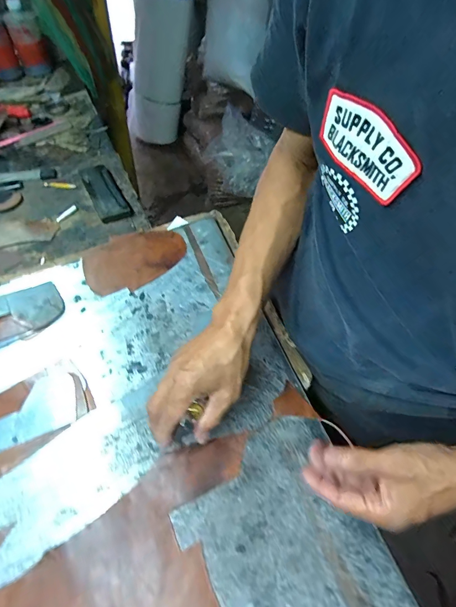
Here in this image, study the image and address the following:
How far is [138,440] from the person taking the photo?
39.5 cm

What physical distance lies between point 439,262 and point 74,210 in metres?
0.568

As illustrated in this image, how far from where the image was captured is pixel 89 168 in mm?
647

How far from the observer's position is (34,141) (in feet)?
2.355

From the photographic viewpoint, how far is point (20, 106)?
0.770 m

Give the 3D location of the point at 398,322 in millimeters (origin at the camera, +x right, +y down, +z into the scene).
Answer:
(137, 15, 281)

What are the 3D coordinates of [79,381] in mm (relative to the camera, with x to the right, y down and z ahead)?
(-184, 95, 424)

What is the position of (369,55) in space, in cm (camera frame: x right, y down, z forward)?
(8.3, -14.7, 19.9)

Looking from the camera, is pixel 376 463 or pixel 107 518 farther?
pixel 107 518

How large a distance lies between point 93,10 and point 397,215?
109.1 centimetres

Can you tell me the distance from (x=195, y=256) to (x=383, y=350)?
30.8 centimetres

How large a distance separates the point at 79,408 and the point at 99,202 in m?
0.360

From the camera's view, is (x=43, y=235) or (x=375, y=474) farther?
(x=43, y=235)

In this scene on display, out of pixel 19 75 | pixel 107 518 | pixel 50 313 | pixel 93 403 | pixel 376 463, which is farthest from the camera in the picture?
pixel 19 75

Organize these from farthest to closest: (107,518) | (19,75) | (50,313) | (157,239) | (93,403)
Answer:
(19,75) > (157,239) > (50,313) > (93,403) > (107,518)

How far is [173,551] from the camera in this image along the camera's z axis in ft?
1.132

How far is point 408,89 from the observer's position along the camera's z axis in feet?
0.617

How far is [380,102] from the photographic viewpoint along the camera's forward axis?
20.3cm

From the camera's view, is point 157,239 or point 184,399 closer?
point 184,399

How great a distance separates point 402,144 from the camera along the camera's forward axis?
0.203m

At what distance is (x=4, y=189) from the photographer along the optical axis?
1.992ft

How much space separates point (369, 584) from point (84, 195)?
0.666 m

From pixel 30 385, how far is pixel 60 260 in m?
0.190
